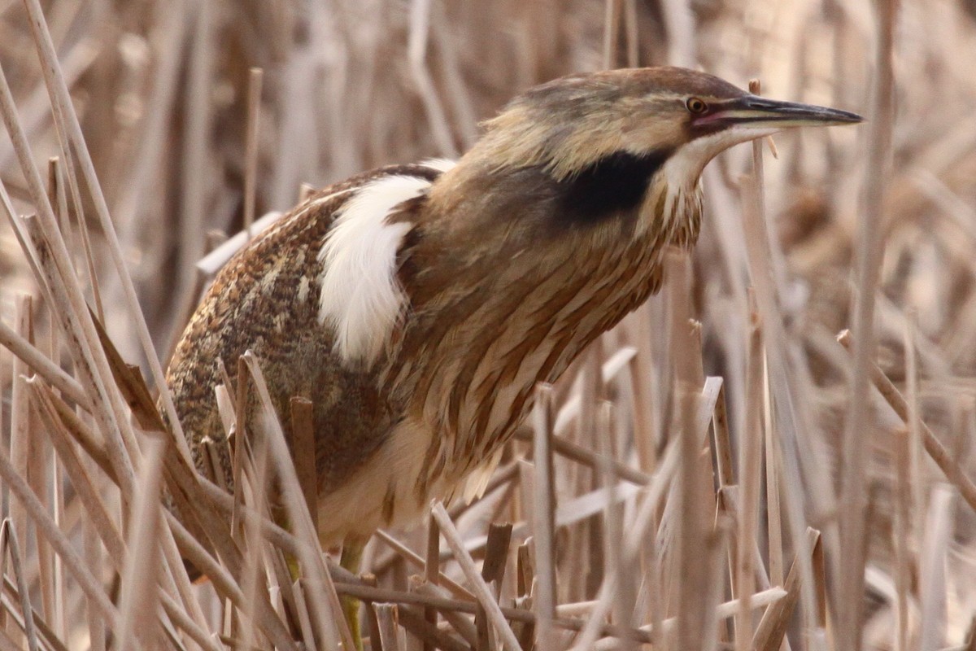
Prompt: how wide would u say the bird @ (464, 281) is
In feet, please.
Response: 0.5

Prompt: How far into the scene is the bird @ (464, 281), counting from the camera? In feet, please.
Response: 3.9

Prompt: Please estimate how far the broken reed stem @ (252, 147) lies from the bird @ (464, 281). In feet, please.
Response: 0.6

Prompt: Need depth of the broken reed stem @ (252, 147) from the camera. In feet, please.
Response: 4.3

